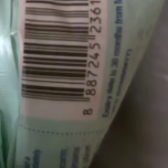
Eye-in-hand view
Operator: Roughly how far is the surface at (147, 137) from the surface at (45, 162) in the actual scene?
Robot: Somewhere around 4.6 centimeters.
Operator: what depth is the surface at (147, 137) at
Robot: 10.6 centimeters from the camera.
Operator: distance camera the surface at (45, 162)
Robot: Approximately 7.1 centimeters.
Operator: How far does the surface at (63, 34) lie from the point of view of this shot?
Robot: Roughly 6.8 centimeters.
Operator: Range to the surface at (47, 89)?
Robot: 6.9 centimeters.
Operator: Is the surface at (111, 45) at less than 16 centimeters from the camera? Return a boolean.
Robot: true
